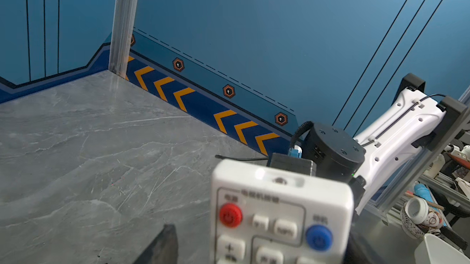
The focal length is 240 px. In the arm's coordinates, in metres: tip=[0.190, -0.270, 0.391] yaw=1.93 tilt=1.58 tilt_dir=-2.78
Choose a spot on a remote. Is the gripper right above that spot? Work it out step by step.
Remote: pixel (281, 215)
Where the gripper would land: (257, 239)
Offset right in the image: about 0.000 m
Offset up in the image: about -0.004 m
Image right, in the arm's axes = (cos(yaw), sin(yaw)) = (cos(1.93), sin(1.93)) = (-0.352, 0.936)
Image up, in the arm's axes = (-sin(yaw), cos(yaw)) = (-0.936, -0.352)
Move = offset right * image right + offset up * image up = 0.000 * (-0.352, 0.936) + (-0.004) * (-0.936, -0.352) = (0.004, 0.001) m
New position = tip + move = (0.190, -0.270) + (0.004, 0.001) = (0.194, -0.269) m
Length of the move = sqrt(0.004^2 + 0.001^2) = 0.004 m
Lined up (within 0.02 m)? 0.004 < 0.02, so yes
